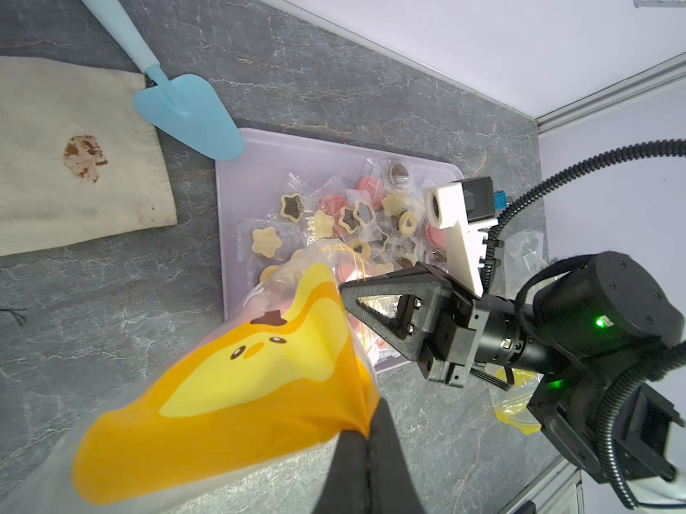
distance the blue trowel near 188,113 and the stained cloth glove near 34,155 11.3cm
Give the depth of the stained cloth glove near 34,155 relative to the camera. 23.1cm
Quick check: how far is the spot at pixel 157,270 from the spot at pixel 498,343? 29.4cm
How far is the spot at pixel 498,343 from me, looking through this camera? 21.8cm
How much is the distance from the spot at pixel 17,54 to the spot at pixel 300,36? 25.3cm
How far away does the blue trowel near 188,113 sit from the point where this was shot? 28.1cm
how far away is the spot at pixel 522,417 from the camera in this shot 46.3cm
